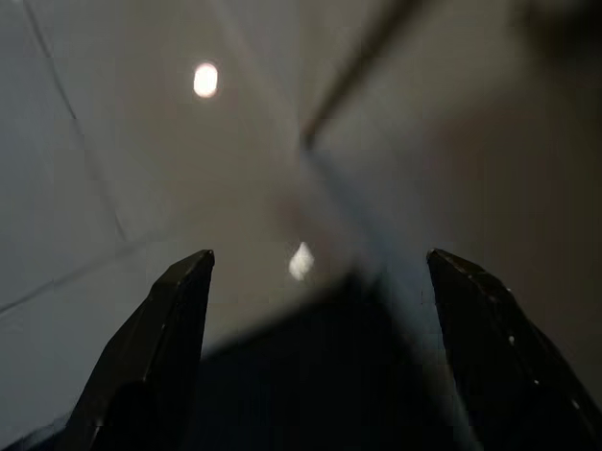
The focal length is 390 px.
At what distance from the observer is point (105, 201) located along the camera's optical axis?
747 millimetres

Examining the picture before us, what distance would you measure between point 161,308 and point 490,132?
843 millimetres

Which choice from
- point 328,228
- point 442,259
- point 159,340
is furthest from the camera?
point 328,228

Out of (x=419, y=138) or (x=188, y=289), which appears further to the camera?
(x=419, y=138)

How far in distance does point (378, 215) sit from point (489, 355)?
2.260 ft

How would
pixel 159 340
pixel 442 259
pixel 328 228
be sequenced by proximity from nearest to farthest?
pixel 159 340 → pixel 442 259 → pixel 328 228

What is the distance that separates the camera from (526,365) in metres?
0.067

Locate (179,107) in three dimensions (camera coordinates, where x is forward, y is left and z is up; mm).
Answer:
(799, 253, 244)

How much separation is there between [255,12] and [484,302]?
0.921 metres

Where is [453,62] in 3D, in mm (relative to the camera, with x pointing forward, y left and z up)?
(815, -326, 348)

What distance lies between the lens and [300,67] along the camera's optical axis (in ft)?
2.676

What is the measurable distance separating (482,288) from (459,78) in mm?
847

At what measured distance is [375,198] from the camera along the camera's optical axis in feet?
2.498

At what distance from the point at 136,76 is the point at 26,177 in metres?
0.301

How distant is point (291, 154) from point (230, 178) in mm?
130

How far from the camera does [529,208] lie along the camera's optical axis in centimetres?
75.3

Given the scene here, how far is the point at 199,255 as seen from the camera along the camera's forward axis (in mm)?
103

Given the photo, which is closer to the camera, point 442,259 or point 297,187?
point 442,259

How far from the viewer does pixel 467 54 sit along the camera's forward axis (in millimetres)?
819

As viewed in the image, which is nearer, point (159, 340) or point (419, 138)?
point (159, 340)

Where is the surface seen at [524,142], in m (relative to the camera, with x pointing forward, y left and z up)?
(0.777, -0.456, 0.169)

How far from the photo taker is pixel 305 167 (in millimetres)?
771

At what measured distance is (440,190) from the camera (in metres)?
0.765
